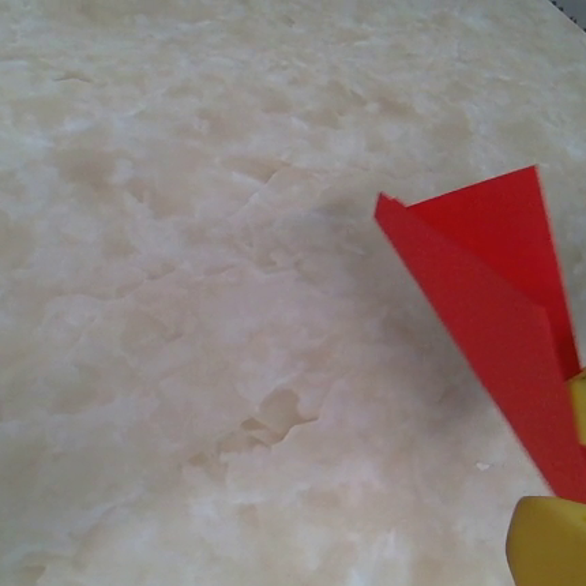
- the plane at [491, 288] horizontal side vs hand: right
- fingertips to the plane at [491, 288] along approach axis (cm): 14.9
